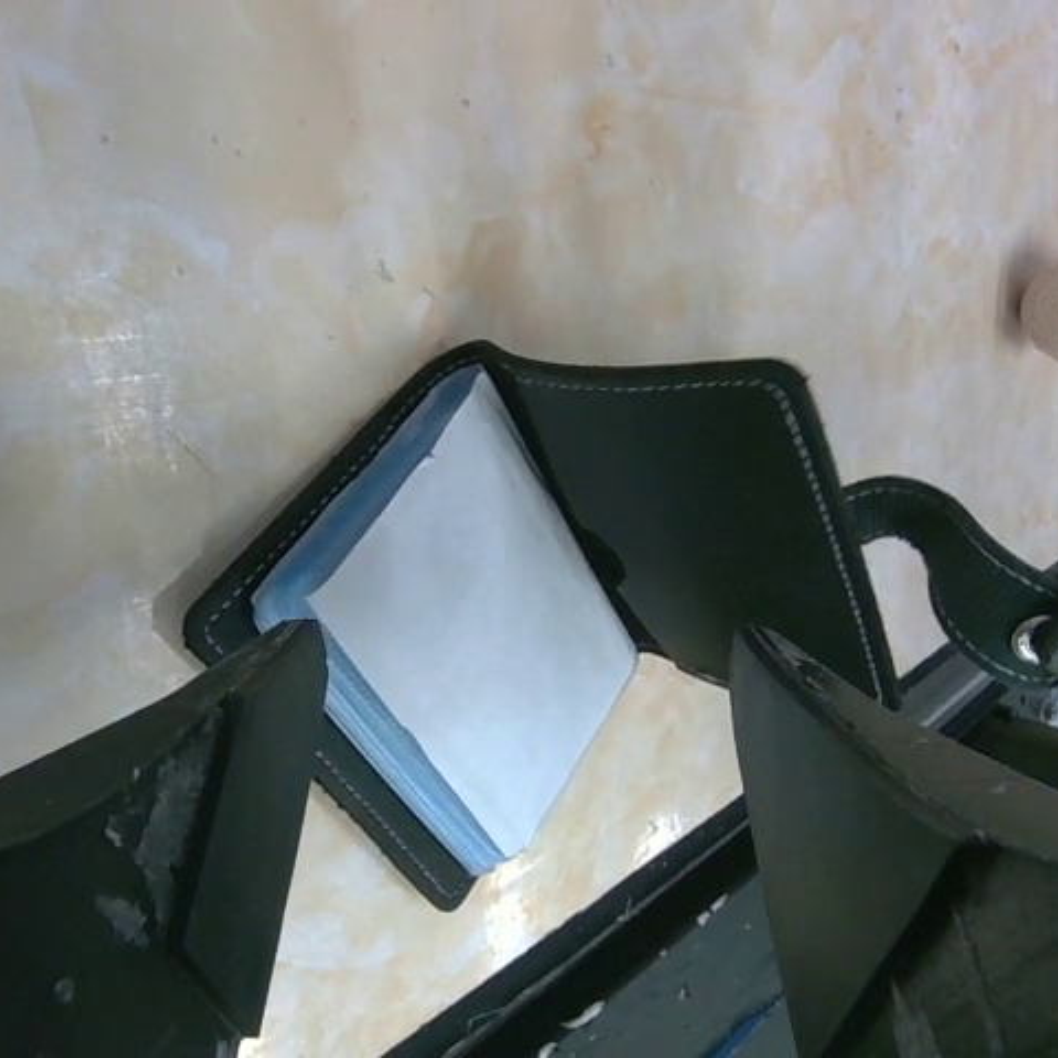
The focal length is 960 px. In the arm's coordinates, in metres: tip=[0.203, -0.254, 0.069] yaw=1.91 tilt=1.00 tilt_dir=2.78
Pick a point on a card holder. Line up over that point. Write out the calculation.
Card holder: at (695, 519)
Spot straight below the gripper: (354, 603)
Gap right in the image ≈ 0.055 m
Gap up in the image ≈ 0.015 m
Image right, in the arm's axes = (cos(yaw), sin(yaw)) = (cos(1.91), sin(1.91)) = (-0.333, 0.943)
Image up, in the arm's axes = (-sin(yaw), cos(yaw)) = (-0.943, -0.333)
Move = gap right * image right + gap up * image up = 0.055 * (-0.333, 0.943) + 0.015 * (-0.943, -0.333) = (-0.032, 0.047) m
New position = tip + move = (0.203, -0.254) + (-0.032, 0.047) = (0.171, -0.207) m
Distance to move = sqrt((-0.032)^2 + 0.047^2) = 0.057 m
Lined up already (within 0.02 m)? 0.057 >= 0.02, so no
